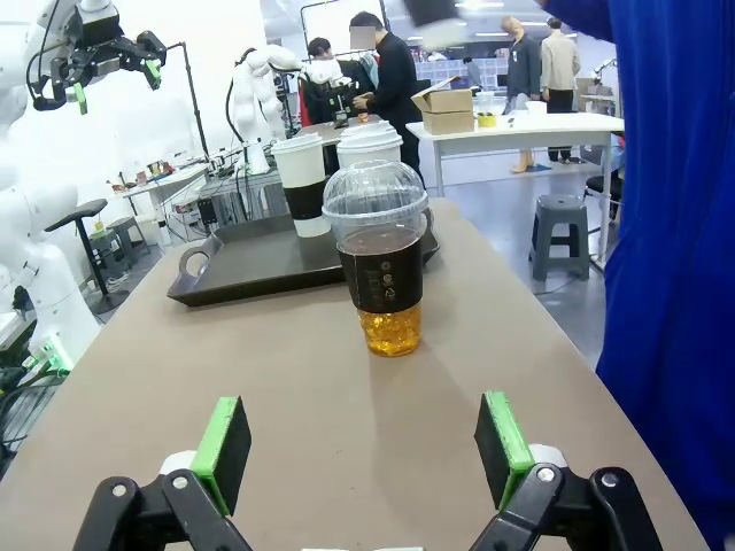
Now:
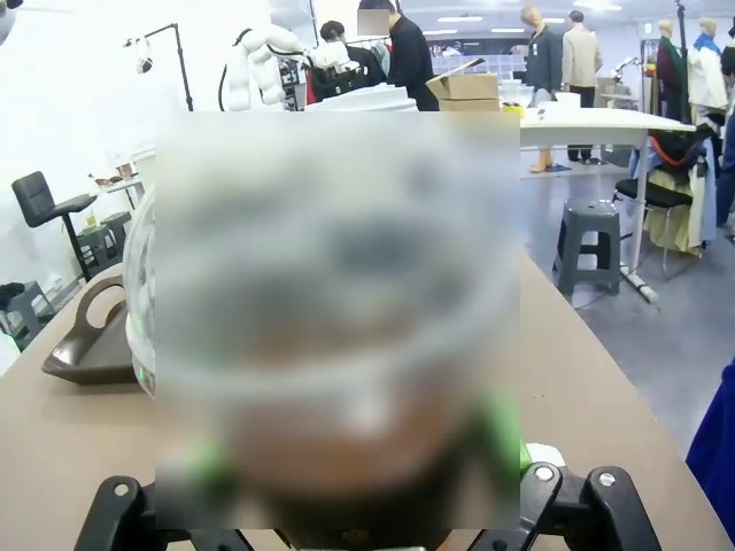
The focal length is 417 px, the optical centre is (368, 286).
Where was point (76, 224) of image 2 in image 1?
[87, 228]
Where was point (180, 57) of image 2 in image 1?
[188, 74]
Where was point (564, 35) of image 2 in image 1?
[542, 41]
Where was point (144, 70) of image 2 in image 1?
[155, 87]
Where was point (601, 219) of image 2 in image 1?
[570, 213]
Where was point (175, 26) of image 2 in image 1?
[183, 45]
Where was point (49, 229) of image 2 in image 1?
[62, 233]
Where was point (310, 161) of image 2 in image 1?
[374, 173]
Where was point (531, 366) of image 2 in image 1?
[465, 273]
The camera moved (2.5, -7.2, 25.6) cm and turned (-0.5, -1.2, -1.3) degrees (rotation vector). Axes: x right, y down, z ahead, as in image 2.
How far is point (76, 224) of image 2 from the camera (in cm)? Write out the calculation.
Same point in image 1: (87, 228)
Lens distortion: too large to triangulate
Estimated depth ≈ 286.4 cm
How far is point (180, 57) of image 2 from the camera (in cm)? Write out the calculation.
Same point in image 1: (188, 74)
Lens distortion: too large to triangulate
Estimated depth ≈ 191.7 cm
